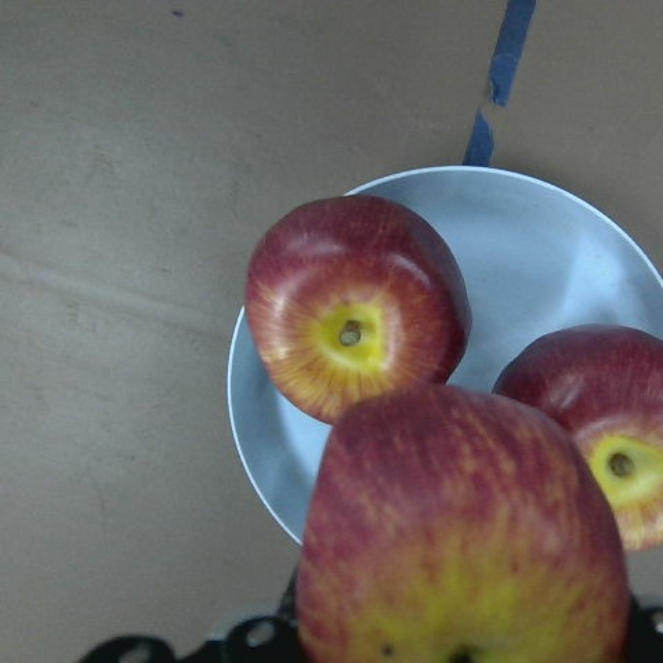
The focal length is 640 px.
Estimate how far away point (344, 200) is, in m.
0.21
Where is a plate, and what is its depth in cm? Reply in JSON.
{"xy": [546, 265], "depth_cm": 25.5}
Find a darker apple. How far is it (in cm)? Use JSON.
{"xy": [359, 314], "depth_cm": 19.8}
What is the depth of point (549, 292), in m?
0.26
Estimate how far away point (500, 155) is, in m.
0.25
